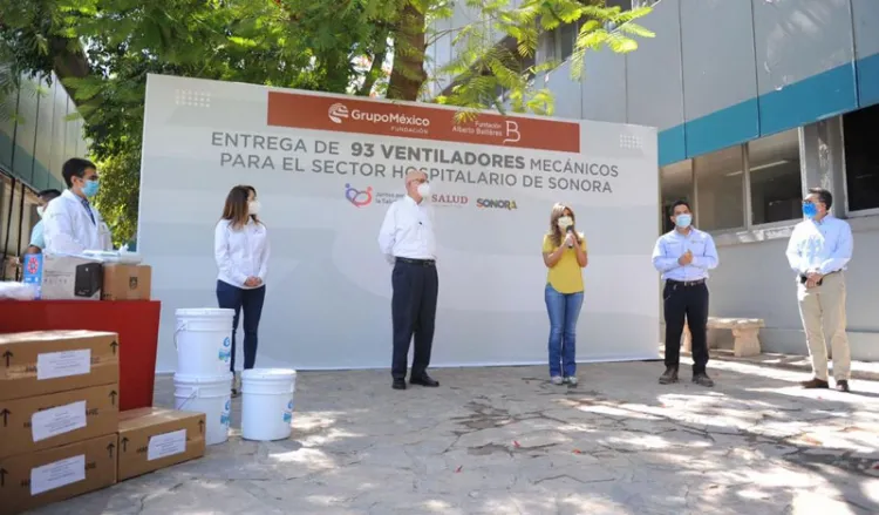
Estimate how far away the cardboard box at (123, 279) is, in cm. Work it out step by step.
Edge pixels: (102, 281), (151, 281)
Physical size ≈ 28.1 cm
Size in the image = 151 - 102 = 49 px
Focal length ≈ 600 px
Depth = focal length * physical size / size in the image = 600 * 28.1 / 49 = 344.1 cm
